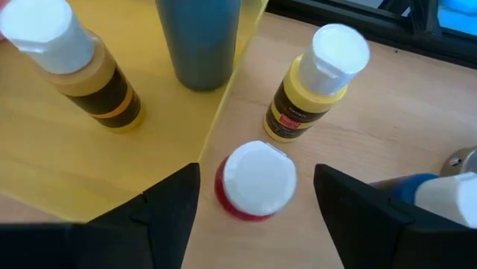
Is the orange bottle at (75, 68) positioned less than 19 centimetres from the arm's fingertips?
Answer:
Yes.
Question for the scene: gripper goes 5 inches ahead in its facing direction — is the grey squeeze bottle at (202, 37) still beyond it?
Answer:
No.
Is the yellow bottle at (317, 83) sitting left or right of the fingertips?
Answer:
Right.
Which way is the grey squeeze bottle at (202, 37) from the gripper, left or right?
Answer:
Left.
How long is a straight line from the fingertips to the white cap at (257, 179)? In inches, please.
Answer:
Roughly 0.9 inches.
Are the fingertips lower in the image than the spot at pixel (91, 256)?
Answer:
No.
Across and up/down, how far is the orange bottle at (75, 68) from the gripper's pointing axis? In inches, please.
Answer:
3.4 inches left; 1.7 inches up.
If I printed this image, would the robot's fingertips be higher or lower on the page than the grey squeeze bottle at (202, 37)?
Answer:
Lower.
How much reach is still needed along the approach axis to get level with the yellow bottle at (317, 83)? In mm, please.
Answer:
Roughly 23 millimetres.
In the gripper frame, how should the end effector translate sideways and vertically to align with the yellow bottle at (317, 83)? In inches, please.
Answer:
1.1 inches right; 1.5 inches up.
